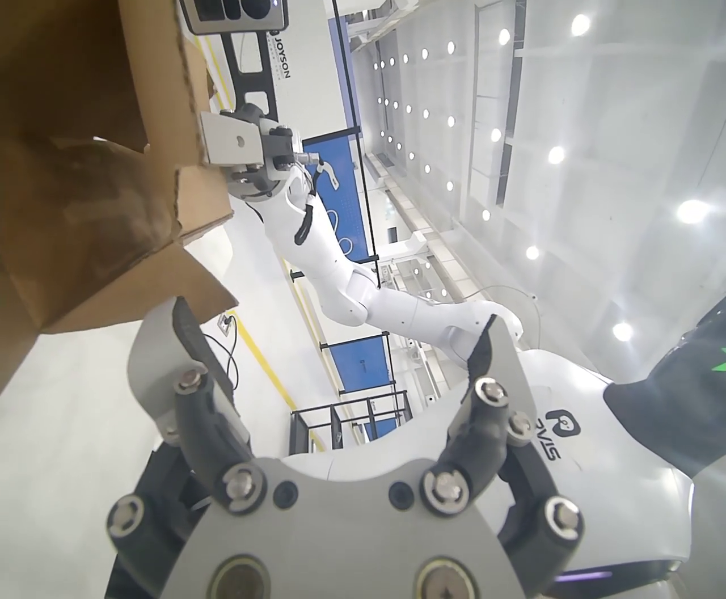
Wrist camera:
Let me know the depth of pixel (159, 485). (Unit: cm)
About 6.6 centimeters.
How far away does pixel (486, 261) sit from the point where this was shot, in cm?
About 549.3 centimeters.
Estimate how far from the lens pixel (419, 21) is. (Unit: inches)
About 205.8 inches.
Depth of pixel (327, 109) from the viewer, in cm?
About 243.9 centimeters.
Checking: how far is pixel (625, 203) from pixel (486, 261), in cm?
About 250.8 centimeters.
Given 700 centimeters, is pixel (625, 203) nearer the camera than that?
Yes.
